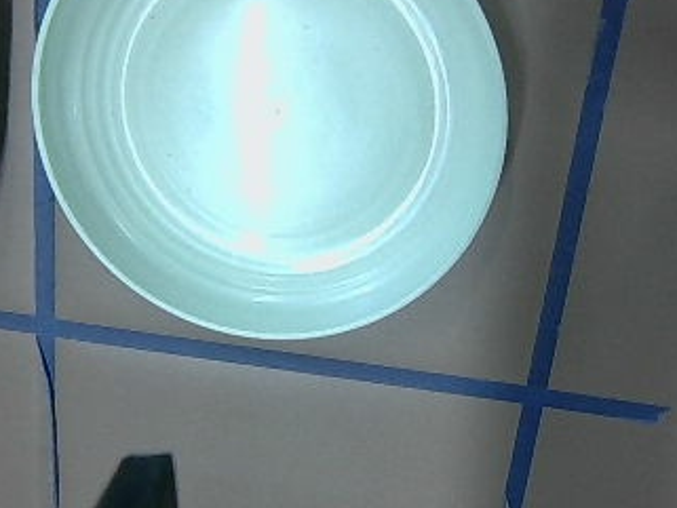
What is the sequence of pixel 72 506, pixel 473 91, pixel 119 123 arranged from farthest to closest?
pixel 72 506 > pixel 119 123 > pixel 473 91

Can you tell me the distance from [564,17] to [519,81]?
0.103ft

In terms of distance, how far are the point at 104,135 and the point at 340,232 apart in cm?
11.0

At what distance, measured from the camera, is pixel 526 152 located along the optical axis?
422mm

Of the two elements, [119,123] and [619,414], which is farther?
[619,414]

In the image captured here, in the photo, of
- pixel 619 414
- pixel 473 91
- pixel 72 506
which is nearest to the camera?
pixel 473 91

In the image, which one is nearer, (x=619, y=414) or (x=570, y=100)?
(x=570, y=100)

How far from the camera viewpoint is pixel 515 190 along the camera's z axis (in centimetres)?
42.9

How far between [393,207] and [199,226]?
0.286ft

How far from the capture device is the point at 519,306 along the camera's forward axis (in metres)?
0.450

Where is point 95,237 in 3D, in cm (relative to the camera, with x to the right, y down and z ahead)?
(-10.5, -0.7, 43.5)

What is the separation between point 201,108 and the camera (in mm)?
425

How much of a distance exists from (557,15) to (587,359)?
0.524ft

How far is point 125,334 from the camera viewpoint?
1.577 ft

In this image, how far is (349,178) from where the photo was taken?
428mm

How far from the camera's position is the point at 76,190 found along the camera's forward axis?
1.414 ft

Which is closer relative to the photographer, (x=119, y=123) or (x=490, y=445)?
(x=119, y=123)

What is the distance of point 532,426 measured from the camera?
47.2cm

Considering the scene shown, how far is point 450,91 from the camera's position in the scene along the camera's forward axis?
40.4 centimetres

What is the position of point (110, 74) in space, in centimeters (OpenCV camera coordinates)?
(-9.6, -7.6, 42.2)

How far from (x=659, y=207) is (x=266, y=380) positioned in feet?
0.658

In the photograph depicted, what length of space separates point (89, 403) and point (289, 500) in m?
0.111

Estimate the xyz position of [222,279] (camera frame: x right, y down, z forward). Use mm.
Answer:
(-52, 11, 446)
